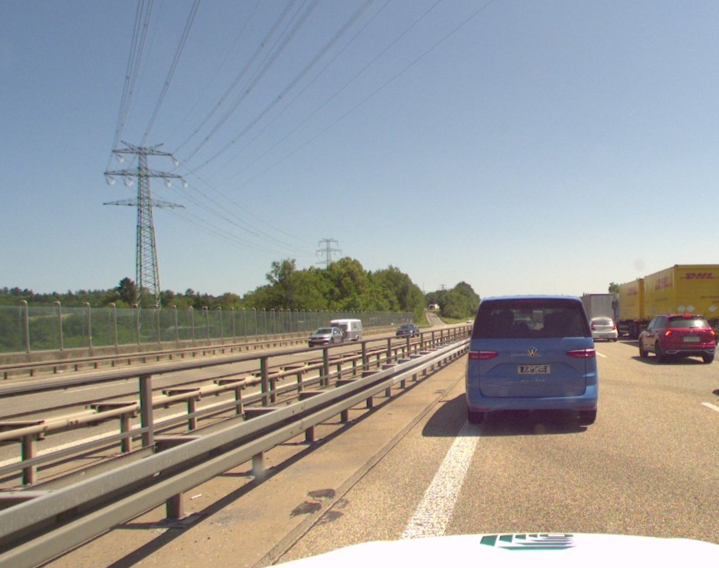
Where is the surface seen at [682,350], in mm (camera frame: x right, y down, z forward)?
(10055, 2010, 15976)

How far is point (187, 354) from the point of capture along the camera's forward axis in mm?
45532

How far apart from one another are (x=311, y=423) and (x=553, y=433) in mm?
3103

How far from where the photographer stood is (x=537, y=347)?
7.14 meters

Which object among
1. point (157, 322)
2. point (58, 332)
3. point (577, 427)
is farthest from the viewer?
point (157, 322)

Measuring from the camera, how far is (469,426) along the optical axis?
7.87 metres

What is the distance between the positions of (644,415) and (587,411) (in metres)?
1.20

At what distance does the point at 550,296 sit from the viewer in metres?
7.52

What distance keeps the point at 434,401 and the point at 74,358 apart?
29992 millimetres

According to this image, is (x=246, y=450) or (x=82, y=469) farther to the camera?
(x=82, y=469)

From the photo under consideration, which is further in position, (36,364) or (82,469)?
(36,364)

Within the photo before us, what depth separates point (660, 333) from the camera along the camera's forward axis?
1659 centimetres

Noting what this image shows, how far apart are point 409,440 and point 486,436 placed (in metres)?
1.03

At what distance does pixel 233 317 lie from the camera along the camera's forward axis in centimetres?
5257

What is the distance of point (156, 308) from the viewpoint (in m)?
42.9

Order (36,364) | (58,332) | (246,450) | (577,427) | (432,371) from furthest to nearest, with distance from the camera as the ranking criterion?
(58,332), (36,364), (432,371), (577,427), (246,450)

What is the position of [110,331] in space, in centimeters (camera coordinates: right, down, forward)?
(-1382, 293, 3911)

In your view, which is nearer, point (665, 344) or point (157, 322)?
point (665, 344)

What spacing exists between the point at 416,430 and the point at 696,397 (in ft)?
18.0

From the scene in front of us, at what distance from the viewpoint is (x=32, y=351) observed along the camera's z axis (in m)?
33.6

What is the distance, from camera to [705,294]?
24.8 metres

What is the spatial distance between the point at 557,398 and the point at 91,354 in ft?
112

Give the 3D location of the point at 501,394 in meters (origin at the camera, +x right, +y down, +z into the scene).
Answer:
(1.94, 1.48, 7.52)
